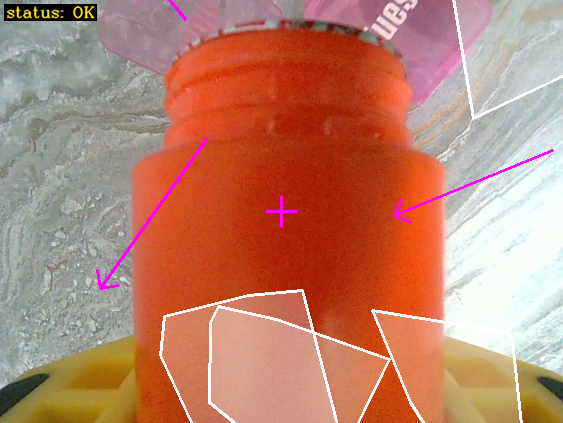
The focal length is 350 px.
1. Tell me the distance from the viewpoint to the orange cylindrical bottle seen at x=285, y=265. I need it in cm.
5.0 cm.
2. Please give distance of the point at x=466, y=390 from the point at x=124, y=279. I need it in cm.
13.6 cm.
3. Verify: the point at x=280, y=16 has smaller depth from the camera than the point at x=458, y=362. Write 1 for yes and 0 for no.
0
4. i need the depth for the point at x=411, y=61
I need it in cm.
9.0 cm.
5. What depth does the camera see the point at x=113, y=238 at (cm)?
14.6 cm.
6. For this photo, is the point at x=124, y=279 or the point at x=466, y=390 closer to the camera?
The point at x=466, y=390.
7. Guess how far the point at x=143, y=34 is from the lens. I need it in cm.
12.1 cm.
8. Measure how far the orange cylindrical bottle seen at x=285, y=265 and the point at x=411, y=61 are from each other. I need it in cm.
7.1 cm.
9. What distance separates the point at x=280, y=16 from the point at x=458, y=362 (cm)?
10.7 cm.
